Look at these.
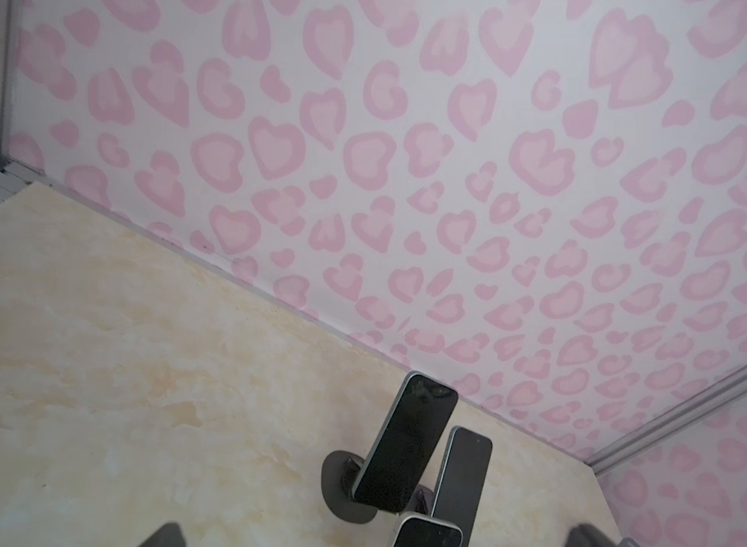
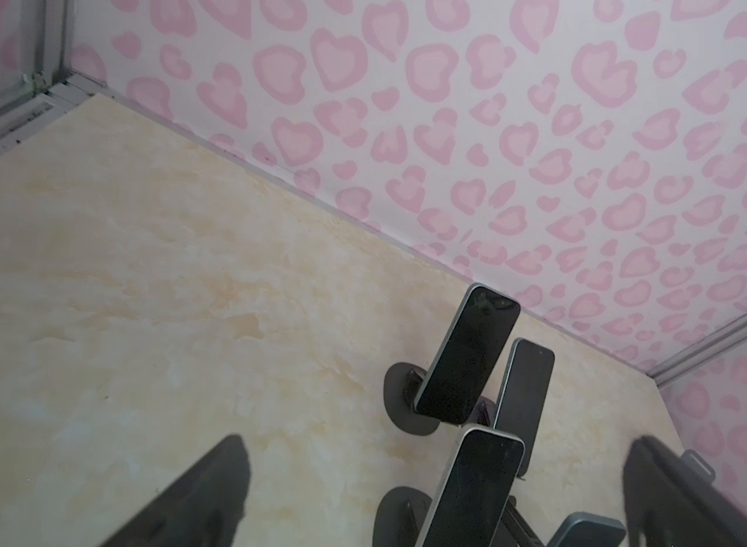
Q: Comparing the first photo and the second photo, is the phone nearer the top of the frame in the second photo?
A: Yes
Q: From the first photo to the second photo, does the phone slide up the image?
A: Yes
